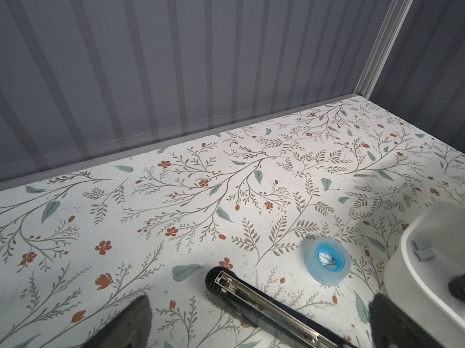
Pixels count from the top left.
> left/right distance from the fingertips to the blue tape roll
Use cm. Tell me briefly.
Approximately 8.8 cm right.
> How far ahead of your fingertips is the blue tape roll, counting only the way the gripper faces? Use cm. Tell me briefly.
14.1 cm or so.
